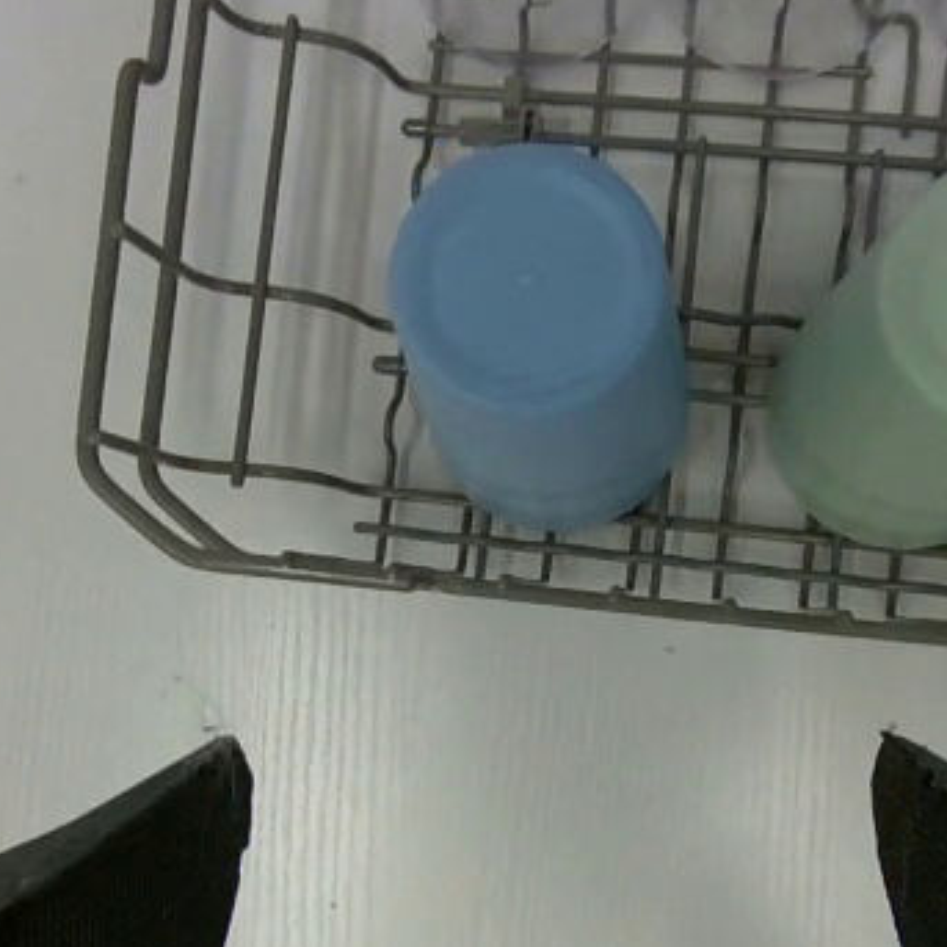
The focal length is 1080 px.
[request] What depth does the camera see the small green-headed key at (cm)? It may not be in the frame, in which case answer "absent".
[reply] absent
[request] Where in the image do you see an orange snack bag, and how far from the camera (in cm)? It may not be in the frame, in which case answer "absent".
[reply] absent
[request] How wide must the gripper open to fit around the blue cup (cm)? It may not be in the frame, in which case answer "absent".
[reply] 6 cm
